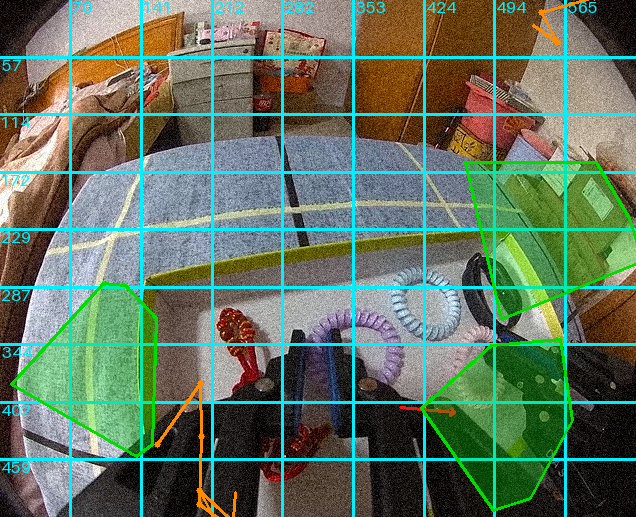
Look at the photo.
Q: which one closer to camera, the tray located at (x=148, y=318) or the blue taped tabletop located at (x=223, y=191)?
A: the tray
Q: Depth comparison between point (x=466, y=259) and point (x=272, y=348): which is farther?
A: point (x=466, y=259)
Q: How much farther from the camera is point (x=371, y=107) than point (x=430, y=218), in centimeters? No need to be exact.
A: 82 centimetres
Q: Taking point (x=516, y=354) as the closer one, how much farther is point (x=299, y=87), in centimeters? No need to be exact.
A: 99 centimetres
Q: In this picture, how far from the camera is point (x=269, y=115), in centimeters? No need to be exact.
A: 116 centimetres
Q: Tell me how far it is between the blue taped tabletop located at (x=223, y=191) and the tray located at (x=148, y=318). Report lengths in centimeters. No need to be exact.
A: 13 centimetres
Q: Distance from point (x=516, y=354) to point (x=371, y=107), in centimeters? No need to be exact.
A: 130 centimetres
